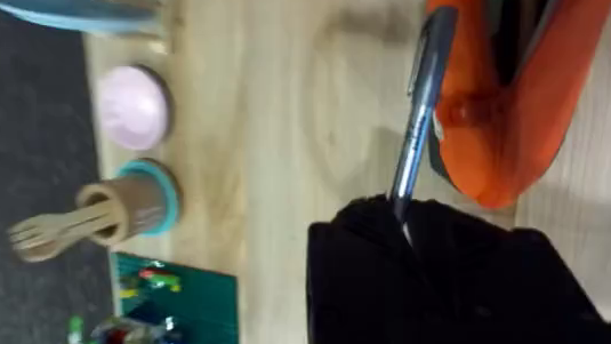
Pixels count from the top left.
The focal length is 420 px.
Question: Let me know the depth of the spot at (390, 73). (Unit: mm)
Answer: Looks like 321 millimeters.

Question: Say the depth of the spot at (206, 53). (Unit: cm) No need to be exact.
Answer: The camera is 37 centimeters from the spot at (206, 53).

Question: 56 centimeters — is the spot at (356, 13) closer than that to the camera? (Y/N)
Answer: Y.

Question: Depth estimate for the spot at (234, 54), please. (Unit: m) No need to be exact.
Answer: Roughly 0.36 meters from the viewpoint.

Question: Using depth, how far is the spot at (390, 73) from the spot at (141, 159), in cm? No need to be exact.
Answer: Estimated: 26 centimeters.

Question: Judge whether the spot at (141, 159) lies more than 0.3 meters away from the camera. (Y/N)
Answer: Y.

